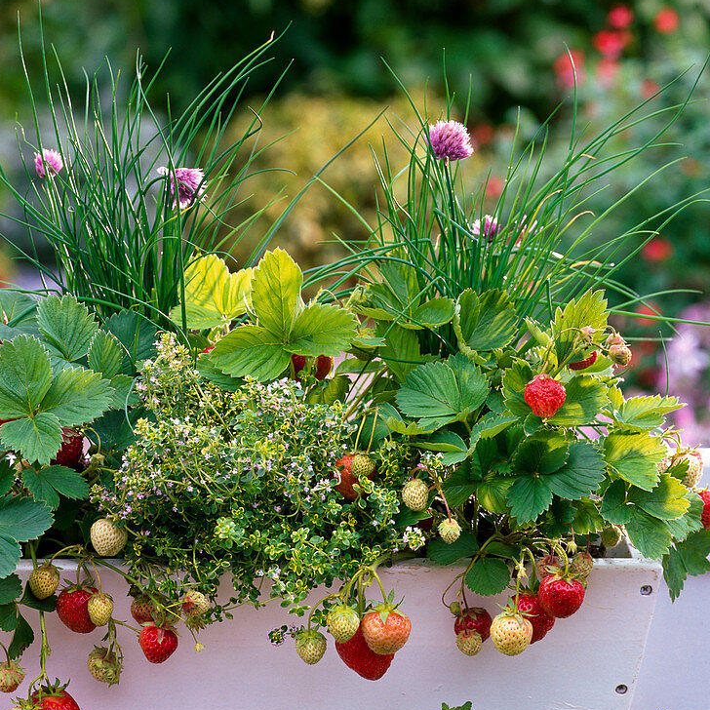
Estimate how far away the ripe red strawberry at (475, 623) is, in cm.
191.4
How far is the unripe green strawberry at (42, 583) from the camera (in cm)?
189.3
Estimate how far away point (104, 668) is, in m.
1.908
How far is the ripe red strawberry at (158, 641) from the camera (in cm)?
189.5
